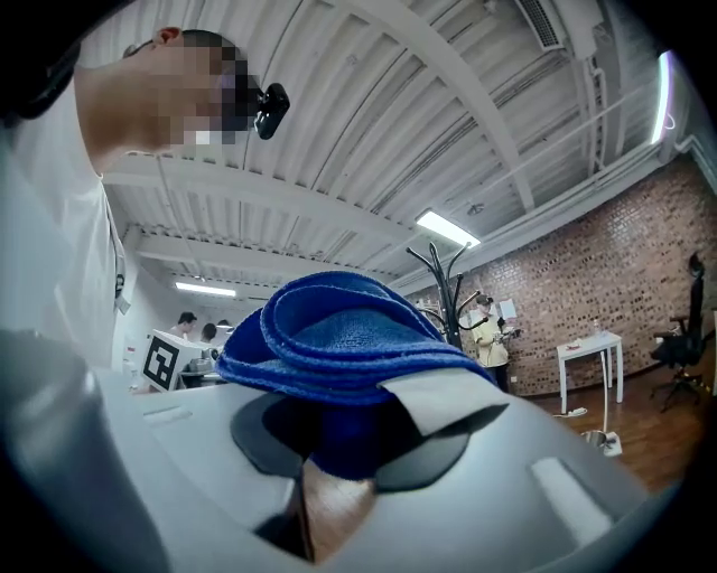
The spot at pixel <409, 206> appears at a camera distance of 2.00 m.
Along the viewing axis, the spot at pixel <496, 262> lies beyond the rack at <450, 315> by 1.70 m.
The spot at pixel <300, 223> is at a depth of 2.13 m.
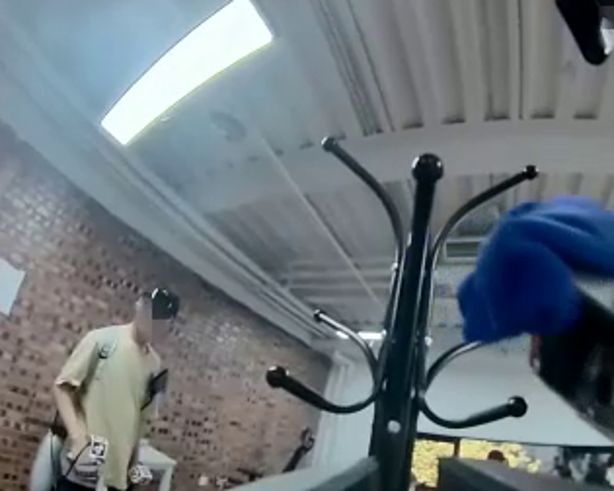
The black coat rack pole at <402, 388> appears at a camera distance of 0.23 m.
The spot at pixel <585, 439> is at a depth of 2.01 m.
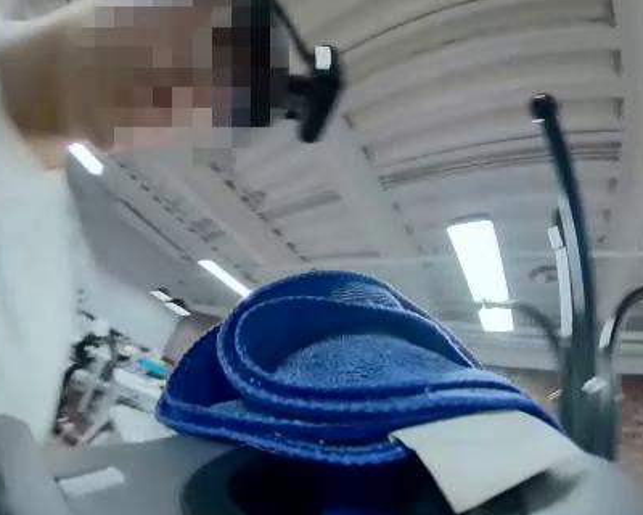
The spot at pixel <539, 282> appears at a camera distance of 1.62 m.
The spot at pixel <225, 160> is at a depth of 2.16 m.
